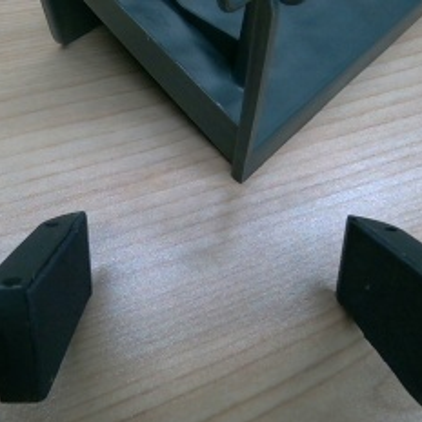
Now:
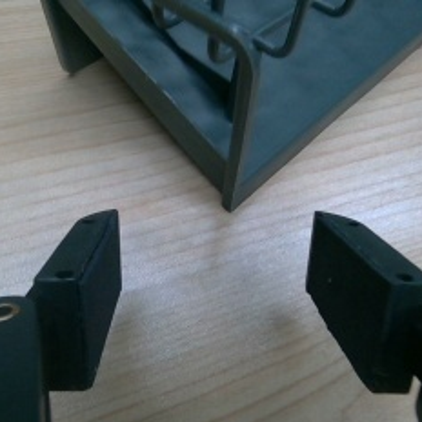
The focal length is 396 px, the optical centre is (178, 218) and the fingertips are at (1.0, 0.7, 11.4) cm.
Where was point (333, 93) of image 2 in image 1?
[346, 54]
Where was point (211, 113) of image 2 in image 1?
[219, 77]
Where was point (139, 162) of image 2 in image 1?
[141, 134]
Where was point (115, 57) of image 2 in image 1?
[113, 18]
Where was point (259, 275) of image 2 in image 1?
[275, 248]
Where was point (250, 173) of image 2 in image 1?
[262, 140]
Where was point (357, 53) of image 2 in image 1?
[368, 13]
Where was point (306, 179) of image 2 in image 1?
[320, 146]
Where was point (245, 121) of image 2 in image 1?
[259, 82]
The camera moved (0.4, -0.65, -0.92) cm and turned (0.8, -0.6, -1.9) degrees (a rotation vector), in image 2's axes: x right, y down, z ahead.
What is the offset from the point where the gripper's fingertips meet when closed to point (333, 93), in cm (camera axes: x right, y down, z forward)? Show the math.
In image 1: (346, 54)
Lens distortion: small
Corrected for the turn = (346, 54) rotated by (-0.8, 0.6, 1.9) degrees = (355, 65)
Disparity in y = 65 - 93 = -28 px
Pixels from centre = 65 - 218 = -153 px
Depth = (focal length · move down - pixels from centre · move ahead) / disparity = (396 · (-0.65) - (-153) · (-0.92)) / (-28) = (-257.4 - 140.76) / (-28) = -398.16 / (-28) = 14.2 cm
Right of the camera = (x - centre x) · depth / focal length = (333 - 178) · 14.2 / 396 = 5.6 cm
Down from the camera = (y - centre y) · depth / focal length = (93 - 218) · 14.2 / 396 = -4.5 cm
Offset = (right, down, depth) - fingertips = (5.6, -4.5, 14.2) - (1.0, 0.7, 11.4) = (4.6, -5.2, 2.8) cm
Between the fingers? no
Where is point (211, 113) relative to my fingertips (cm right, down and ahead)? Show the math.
In image 1: (219, 77)
Lens distortion: small
Corrected for the turn = (219, 77) rotated by (-0.8, 0.6, 1.9) degrees = (228, 85)
Disparity in y = 85 - 113 = -28 px
Pixels from centre = 85 - 218 = -133 px
Depth = (focal length · move down - pixels from centre · move ahead) / disparity = (396 · (-0.65) - (-133) · (-0.92)) / (-28) = (-257.4 - 122.36) / (-28) = -379.76 / (-28) = 13.6 cm
Right of the camera = (x - centre x) · depth / focal length = (211 - 178) · 13.6 / 396 = 1.1 cm
Down from the camera = (y - centre y) · depth / focal length = (113 - 218) · 13.6 / 396 = -3.6 cm
Offset = (right, down, depth) - fingertips = (1.1, -3.6, 13.6) - (1.0, 0.7, 11.4) = (0.1, -4.3, 2.2) cm
Between the fingers? no
